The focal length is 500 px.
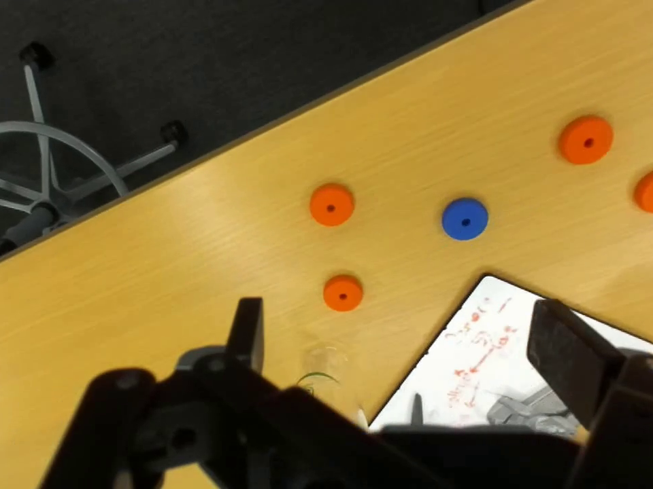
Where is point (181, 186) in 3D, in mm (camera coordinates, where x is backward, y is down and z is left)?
(-433, -51, 127)

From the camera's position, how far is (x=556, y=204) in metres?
0.436

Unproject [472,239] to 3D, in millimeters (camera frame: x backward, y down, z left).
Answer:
(-454, -4, -130)

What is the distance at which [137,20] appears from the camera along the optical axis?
136.5cm

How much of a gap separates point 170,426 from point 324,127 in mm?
329

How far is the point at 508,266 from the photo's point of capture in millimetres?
467

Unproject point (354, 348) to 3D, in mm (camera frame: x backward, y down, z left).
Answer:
(-518, 108, -28)

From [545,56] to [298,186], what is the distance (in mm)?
213

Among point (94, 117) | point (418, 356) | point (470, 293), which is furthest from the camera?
point (94, 117)

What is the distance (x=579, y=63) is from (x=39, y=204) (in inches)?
57.33

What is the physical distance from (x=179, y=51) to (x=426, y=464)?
4.937 feet

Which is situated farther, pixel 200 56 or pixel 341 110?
pixel 200 56

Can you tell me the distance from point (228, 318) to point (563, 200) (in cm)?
32.9

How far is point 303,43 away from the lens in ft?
4.531

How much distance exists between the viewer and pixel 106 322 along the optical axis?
1.669ft

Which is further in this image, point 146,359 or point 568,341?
point 146,359

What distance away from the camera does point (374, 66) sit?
1408 mm

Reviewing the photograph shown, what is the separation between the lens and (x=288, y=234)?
1.493 ft

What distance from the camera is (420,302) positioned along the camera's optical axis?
19.25 inches

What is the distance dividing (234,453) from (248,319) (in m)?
0.037

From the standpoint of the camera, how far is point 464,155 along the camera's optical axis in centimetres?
41.6

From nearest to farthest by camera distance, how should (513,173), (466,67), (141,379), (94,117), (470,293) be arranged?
(141,379), (466,67), (513,173), (470,293), (94,117)

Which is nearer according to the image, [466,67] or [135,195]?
[466,67]
